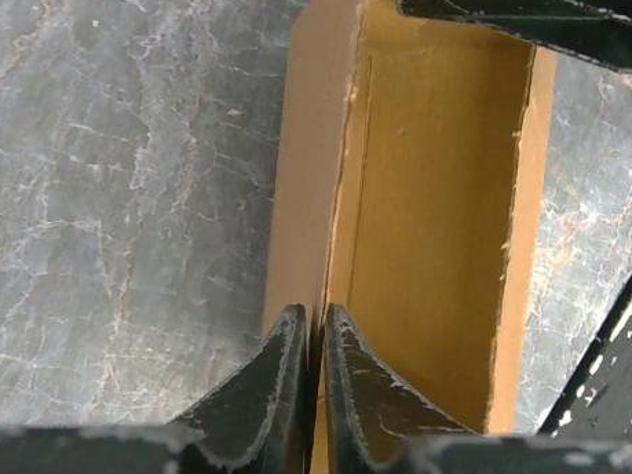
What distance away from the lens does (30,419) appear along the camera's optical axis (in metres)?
0.280

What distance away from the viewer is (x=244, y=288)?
29.1cm

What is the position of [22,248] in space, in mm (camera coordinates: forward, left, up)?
(275, 135, -5)

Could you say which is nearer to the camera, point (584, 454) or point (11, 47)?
point (584, 454)

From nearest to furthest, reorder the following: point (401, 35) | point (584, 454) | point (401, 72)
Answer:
point (584, 454) → point (401, 35) → point (401, 72)

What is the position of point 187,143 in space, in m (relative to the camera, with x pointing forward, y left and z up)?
(0.282, 0.061, 0.044)

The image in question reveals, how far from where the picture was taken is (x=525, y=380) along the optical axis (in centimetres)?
31.6

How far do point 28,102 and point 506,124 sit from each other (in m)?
0.213

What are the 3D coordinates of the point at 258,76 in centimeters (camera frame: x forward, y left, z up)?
(28.5, 2.8, 7.7)

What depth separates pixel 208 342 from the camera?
0.290m

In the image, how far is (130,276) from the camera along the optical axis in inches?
11.13

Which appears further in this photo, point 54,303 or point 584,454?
point 54,303

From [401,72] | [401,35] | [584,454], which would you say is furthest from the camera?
[401,72]

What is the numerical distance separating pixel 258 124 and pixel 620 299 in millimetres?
218

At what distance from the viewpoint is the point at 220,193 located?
0.286 meters

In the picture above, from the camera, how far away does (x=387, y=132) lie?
0.275 m

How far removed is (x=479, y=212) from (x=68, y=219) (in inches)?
7.38

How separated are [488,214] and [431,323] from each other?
5.4 centimetres

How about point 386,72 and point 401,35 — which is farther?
point 386,72

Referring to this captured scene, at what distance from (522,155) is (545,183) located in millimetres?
72

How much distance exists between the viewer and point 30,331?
27.8 cm

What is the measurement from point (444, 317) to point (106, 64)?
0.192 meters

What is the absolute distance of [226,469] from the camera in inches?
1.65
